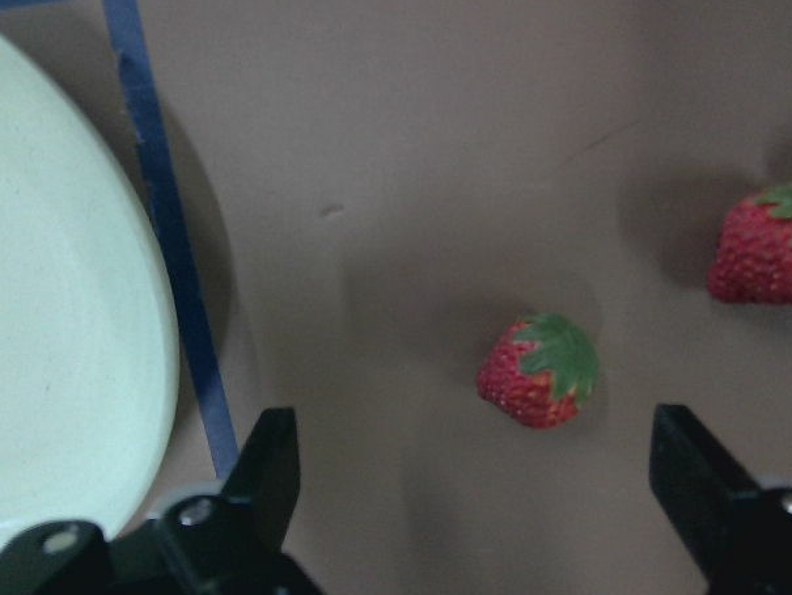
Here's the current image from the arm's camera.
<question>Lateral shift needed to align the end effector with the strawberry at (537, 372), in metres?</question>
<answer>right 0.018 m</answer>
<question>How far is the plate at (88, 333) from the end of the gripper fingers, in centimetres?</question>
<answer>12.1 cm</answer>
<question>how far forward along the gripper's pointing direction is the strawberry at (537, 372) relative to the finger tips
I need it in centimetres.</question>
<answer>1.4 cm</answer>
